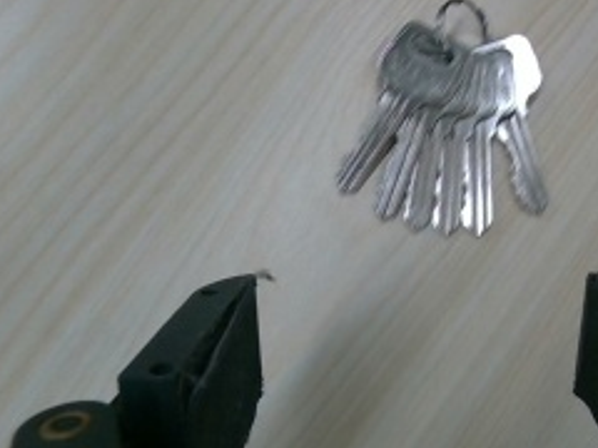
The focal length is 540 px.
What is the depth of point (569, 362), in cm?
14.8
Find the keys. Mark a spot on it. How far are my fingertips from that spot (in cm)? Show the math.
Where the fingertips would meet: pixel (425, 307), depth ≈ 11.4 cm
Keys: pixel (449, 123), depth ≈ 16.2 cm
Ahead = object depth - fingertip depth = 16.2 - 11.4 = 4.8 cm
Right of the fingertips ≈ 1.2 cm
Down from the fingertips ≈ -5.2 cm
Straight-line distance = sqrt(ahead^2 + right^2 + down^2) = sqrt(4.8^2 + 1.2^2 + (-5.2)^2) = 7.2 cm
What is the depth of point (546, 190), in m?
0.158
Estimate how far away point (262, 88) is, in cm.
16.3
